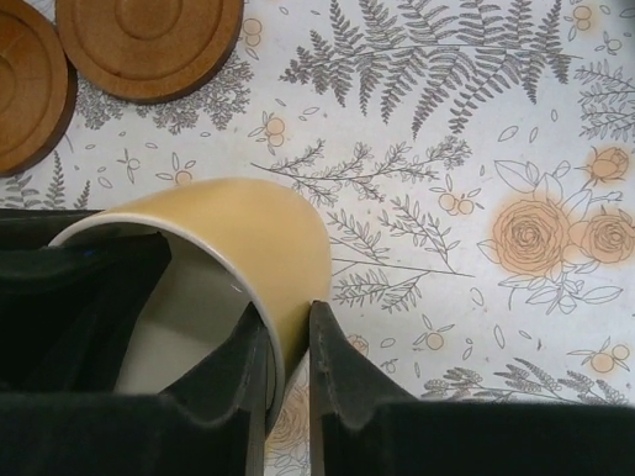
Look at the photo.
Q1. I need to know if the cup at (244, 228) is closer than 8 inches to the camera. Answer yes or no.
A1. Yes

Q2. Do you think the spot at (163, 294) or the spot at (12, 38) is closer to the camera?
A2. the spot at (163, 294)

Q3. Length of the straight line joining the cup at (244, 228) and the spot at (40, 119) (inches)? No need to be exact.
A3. About 8 inches.

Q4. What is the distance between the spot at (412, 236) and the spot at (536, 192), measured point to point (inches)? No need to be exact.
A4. roughly 3 inches

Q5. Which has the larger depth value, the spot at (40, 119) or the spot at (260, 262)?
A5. It's the spot at (40, 119).

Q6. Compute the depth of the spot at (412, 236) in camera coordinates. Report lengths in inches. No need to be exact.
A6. Estimated at 11 inches.

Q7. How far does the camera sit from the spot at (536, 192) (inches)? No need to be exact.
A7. Roughly 11 inches.

